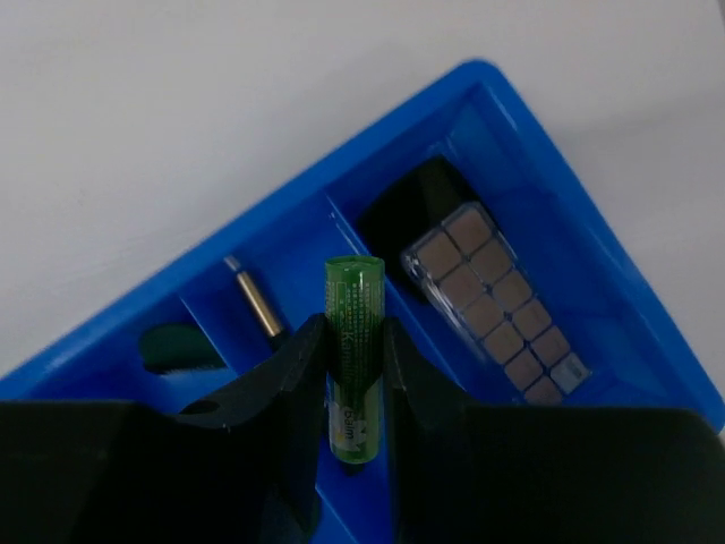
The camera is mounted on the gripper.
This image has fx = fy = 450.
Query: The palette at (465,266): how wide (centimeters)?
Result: 4.8 cm, roughly.
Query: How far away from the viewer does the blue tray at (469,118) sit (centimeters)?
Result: 21.5 cm, roughly.
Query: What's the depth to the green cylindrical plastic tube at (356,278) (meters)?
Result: The camera is 0.127 m from the green cylindrical plastic tube at (356,278).
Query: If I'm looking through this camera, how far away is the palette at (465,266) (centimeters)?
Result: Approximately 23.6 cm.
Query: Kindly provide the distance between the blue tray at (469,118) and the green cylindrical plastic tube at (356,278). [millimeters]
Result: They're about 126 mm apart.
